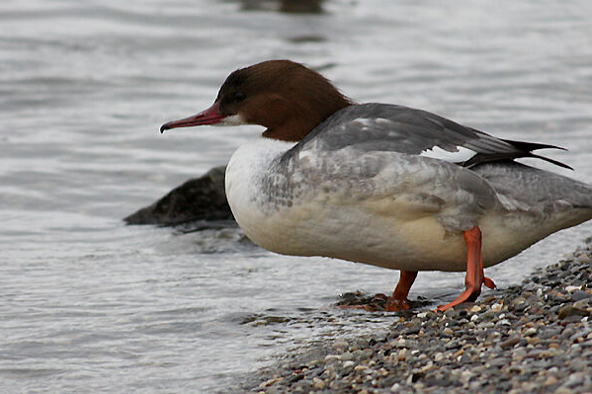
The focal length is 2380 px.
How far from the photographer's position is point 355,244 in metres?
10.8

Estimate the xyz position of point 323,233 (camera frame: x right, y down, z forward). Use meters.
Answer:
(0.13, 0.17, 10.80)

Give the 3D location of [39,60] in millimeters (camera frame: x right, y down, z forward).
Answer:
(-2480, -1316, 22907)

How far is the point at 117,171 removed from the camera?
56.9 ft

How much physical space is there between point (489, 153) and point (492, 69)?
1165cm

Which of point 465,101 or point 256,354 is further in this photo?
point 465,101

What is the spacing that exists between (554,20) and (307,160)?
15890 millimetres

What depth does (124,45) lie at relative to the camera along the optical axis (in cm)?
2432

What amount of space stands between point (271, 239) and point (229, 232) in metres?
3.70

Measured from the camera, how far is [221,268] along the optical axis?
535 inches

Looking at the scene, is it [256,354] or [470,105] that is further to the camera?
[470,105]

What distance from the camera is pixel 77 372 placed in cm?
1041

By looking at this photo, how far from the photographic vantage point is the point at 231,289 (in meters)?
12.8

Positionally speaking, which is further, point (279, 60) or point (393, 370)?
point (279, 60)

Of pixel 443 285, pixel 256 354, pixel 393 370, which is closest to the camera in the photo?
pixel 393 370

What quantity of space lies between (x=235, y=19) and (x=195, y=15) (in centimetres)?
46

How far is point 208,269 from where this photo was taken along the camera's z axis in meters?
13.5

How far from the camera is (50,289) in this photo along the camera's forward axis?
41.7 ft

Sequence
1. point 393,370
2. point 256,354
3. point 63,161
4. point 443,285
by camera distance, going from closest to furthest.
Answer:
point 393,370, point 256,354, point 443,285, point 63,161

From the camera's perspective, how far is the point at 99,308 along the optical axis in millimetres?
12069

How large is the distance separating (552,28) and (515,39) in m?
0.96

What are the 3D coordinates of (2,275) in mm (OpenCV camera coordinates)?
(-1629, 433, 13176)

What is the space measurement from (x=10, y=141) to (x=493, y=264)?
7.48 meters
